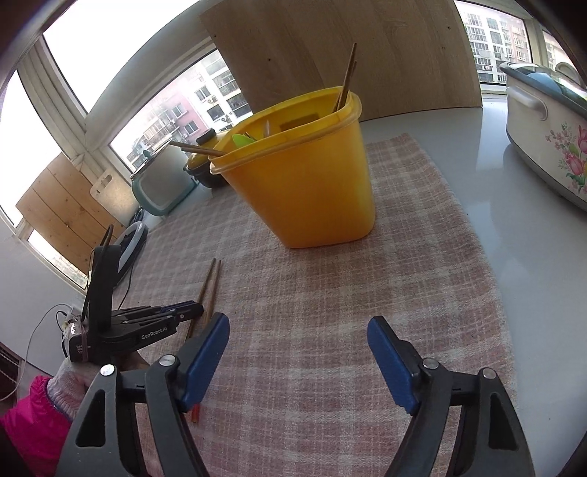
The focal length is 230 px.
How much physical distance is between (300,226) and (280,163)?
0.271 feet

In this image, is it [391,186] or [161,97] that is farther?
[161,97]

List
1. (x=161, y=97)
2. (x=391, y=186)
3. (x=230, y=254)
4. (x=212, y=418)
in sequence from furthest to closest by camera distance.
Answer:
(x=161, y=97) > (x=230, y=254) > (x=391, y=186) > (x=212, y=418)

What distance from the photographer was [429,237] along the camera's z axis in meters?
0.20

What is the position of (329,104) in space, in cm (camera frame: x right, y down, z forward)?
(3.7, -16.3, 20.1)

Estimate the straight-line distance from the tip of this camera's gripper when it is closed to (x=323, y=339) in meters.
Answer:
0.08

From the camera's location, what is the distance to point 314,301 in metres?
0.22

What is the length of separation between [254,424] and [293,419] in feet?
0.14

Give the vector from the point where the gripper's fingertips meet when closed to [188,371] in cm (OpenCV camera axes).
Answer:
(-4.0, 0.6, -6.1)

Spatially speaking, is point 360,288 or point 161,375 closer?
point 161,375

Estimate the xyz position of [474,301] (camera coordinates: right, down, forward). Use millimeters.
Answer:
(155, 39, 147)

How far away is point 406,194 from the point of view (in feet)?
0.82

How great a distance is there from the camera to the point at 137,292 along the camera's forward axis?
0.39 m

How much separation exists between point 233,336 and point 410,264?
20.1cm

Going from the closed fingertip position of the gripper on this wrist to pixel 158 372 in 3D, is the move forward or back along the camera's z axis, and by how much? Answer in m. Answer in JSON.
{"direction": "back", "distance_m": 0.067}

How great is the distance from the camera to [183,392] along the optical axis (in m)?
0.06

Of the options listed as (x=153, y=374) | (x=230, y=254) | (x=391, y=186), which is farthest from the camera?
(x=230, y=254)

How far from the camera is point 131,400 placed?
0.06 m

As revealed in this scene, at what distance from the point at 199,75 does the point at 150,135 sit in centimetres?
29.0

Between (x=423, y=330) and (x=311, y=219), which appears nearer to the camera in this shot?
(x=423, y=330)

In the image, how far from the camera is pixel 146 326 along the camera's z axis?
173mm

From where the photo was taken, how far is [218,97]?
510 millimetres

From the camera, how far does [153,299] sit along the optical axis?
34.3 centimetres

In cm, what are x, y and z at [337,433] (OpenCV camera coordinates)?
(3.4, 14.2, 13.7)

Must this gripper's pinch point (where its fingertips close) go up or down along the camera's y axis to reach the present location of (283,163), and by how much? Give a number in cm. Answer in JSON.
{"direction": "up", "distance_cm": 10.6}

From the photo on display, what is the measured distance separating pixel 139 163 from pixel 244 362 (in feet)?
2.82

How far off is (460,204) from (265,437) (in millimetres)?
315
